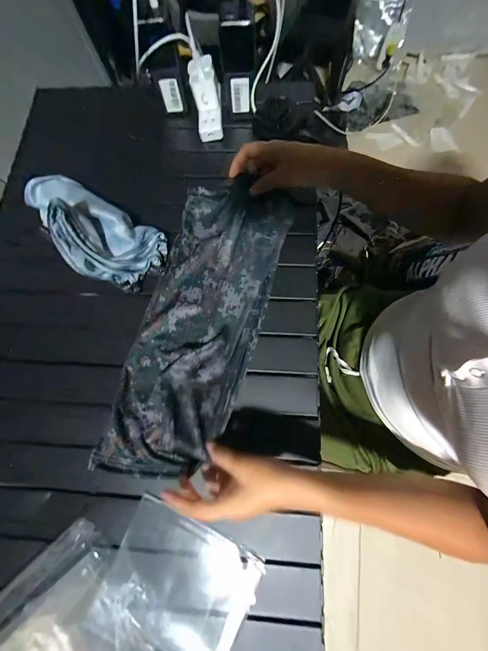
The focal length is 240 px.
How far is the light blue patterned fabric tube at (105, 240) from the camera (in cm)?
36.3
